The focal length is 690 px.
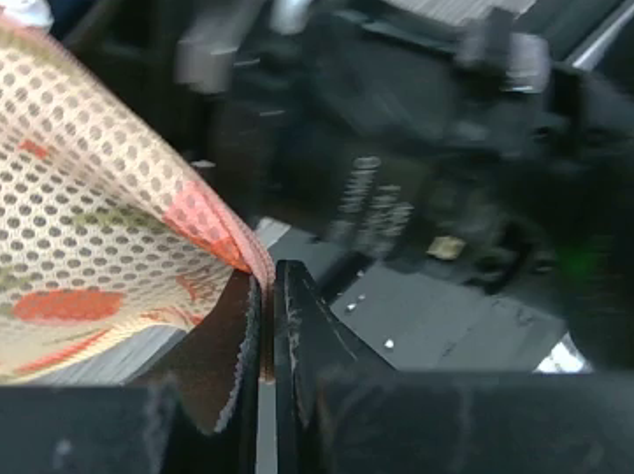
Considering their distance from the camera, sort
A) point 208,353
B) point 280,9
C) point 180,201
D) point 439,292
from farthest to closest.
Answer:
point 439,292 → point 180,201 → point 280,9 → point 208,353

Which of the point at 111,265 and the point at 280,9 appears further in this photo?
the point at 111,265

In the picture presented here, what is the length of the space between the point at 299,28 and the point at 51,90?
51mm

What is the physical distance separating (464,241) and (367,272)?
0.18 m

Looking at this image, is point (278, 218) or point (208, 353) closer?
point (208, 353)

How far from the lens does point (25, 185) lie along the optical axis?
142 mm

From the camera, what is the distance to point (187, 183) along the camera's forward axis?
0.13 m

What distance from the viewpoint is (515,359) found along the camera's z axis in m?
0.36

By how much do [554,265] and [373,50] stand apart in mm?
56

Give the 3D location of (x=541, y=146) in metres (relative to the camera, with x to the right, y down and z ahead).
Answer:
(0.043, -0.017, 0.132)

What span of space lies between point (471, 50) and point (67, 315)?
106mm

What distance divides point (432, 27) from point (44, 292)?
10.3 centimetres

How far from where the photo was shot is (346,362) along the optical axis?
0.09m

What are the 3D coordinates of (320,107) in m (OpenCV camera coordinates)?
(0.001, -0.025, 0.130)

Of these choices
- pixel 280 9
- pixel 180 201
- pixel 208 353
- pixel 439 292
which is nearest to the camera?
pixel 208 353

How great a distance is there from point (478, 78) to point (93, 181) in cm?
8.1

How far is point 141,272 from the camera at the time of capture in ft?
0.50

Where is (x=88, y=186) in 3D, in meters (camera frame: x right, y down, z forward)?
(-0.048, -0.011, 0.143)

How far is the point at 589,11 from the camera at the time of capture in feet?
1.16

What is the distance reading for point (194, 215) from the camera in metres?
0.14

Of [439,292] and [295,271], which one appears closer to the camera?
[295,271]

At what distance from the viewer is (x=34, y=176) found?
14.2 cm

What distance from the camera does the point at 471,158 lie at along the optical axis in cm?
13.2
